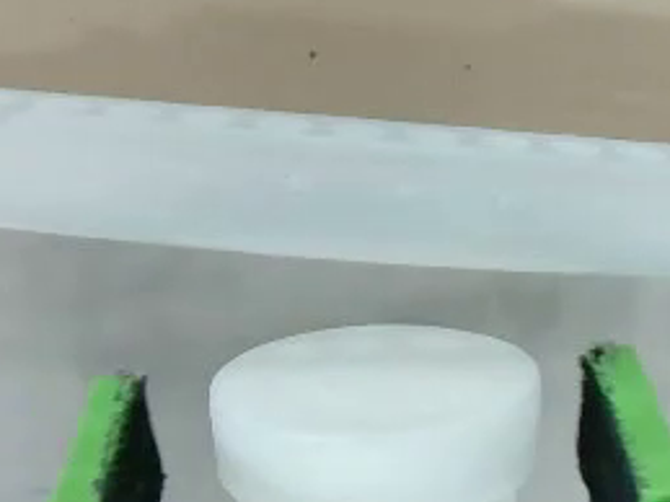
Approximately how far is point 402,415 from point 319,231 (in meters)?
0.048

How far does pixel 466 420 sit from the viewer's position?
12.8 centimetres

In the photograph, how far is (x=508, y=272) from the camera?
170 mm

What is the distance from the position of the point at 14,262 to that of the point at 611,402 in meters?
0.107

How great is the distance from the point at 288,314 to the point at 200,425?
0.030 metres

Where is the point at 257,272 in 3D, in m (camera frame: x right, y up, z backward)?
(-0.014, -0.004, -0.168)

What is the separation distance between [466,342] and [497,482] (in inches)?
0.93

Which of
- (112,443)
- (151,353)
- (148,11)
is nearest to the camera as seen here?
(112,443)

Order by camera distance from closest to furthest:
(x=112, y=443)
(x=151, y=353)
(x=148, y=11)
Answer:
1. (x=112, y=443)
2. (x=148, y=11)
3. (x=151, y=353)

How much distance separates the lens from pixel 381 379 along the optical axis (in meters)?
0.136

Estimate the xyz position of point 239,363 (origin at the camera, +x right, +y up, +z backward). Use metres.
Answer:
(-0.014, -0.017, -0.142)

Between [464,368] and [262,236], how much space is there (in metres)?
0.059

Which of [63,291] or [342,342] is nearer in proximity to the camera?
[342,342]

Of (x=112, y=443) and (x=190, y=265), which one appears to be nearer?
(x=112, y=443)

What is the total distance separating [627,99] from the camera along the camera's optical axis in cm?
15.9

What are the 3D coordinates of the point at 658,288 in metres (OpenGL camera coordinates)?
(0.062, -0.008, -0.172)

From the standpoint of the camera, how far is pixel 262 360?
0.464 ft

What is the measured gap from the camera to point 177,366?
175 mm

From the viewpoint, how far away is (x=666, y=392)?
0.596 feet

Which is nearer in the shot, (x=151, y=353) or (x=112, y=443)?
(x=112, y=443)

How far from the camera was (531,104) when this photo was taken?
6.26 inches

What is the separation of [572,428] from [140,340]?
8.7 centimetres

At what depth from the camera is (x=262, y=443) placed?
12.8cm
